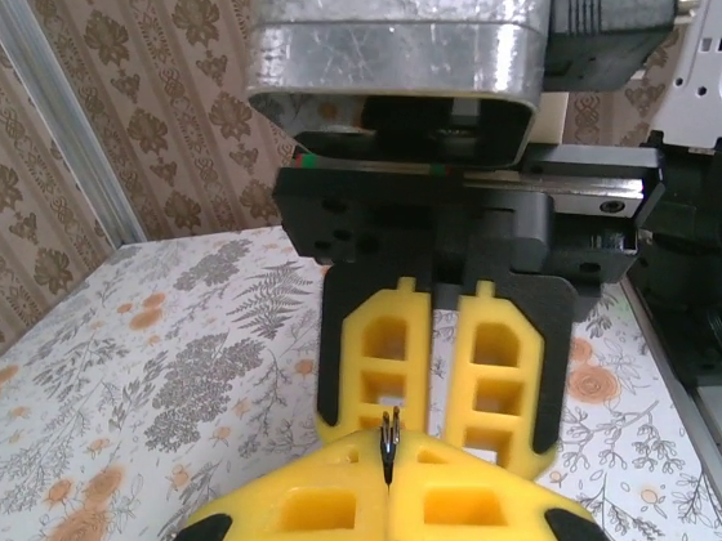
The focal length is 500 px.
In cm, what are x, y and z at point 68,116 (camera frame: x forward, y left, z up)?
(77.0, 44.2, 23.3)

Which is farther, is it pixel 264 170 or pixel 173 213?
pixel 173 213

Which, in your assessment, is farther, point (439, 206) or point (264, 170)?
point (264, 170)

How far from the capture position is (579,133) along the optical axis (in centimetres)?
66.2

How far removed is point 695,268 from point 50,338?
0.692 meters

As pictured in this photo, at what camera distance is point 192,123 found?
0.756m

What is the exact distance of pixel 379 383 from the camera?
0.405 feet

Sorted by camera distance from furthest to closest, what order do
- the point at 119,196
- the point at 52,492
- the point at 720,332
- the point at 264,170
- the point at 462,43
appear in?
1. the point at 119,196
2. the point at 264,170
3. the point at 52,492
4. the point at 720,332
5. the point at 462,43

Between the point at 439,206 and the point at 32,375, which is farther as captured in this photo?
the point at 32,375

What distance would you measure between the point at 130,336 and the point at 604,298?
51.4 centimetres

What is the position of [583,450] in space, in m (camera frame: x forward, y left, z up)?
(0.336, -0.152, -0.123)

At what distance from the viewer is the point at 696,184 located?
341 millimetres

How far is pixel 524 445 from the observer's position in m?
0.110

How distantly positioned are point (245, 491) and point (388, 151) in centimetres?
8.4

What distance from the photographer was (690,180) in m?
0.343

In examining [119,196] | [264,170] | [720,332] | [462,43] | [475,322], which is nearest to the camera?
[462,43]

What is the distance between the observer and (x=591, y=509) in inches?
11.83

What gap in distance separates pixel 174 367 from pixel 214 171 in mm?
379

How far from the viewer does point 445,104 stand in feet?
0.267

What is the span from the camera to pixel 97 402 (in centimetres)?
49.8

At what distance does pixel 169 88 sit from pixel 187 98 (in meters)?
0.029

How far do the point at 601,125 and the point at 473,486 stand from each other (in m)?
0.691

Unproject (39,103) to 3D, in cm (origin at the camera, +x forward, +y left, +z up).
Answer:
(74.7, 47.1, 24.5)
